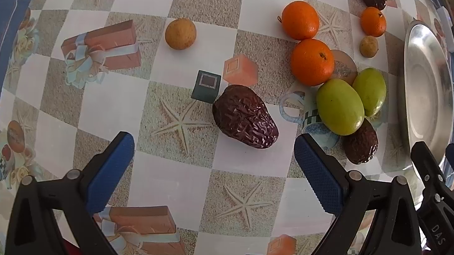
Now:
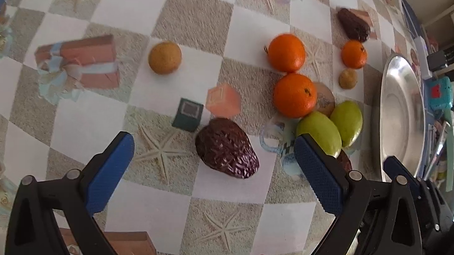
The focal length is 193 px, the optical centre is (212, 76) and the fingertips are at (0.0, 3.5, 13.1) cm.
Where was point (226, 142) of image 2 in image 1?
[240, 107]
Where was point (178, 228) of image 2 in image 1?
[198, 202]
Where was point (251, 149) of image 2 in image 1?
[267, 115]
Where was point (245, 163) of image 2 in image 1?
[262, 130]
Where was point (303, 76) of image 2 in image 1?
[317, 41]
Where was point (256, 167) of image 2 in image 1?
[275, 136]
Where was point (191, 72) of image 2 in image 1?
[206, 45]
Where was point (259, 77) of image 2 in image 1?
[276, 47]
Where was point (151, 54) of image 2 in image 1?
[166, 32]
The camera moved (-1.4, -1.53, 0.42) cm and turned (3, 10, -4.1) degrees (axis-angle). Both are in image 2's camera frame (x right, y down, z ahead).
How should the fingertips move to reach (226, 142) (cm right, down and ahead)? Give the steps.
Same point in image 1: (240, 107)
Lens distortion: too large to triangulate
Depth by eye ≈ 12.0 cm
Right of the camera ≈ 0.9 cm
Down from the camera ≈ 4.3 cm
From the fingertips = (right, down, depth) − fingertips = (0.9, 4.3, 12.0) − (0.0, 3.5, 13.1) = (0.9, 0.8, -1.1) cm
Would closing now pinch that exact spot? yes
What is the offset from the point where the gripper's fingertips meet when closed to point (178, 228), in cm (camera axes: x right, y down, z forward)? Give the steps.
Same point in image 1: (198, 202)
Lens distortion: too large to triangulate
Depth by eye ≈ 12.2 cm
Right of the camera ≈ -2.8 cm
Down from the camera ≈ 12.5 cm
From the fingertips = (right, down, depth) − fingertips = (-2.8, 12.5, 12.2) − (0.0, 3.5, 13.1) = (-2.8, 9.0, -0.9) cm
Would closing now pinch that exact spot? no
